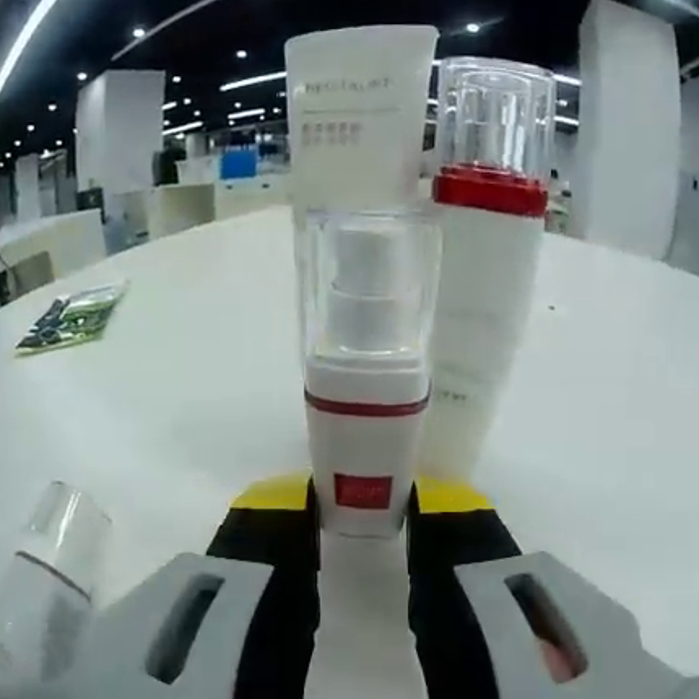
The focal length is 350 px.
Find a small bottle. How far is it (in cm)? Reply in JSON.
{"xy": [373, 264], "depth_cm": 6.5}
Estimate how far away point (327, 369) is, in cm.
7.2
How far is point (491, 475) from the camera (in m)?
0.163
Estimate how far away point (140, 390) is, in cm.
20.9
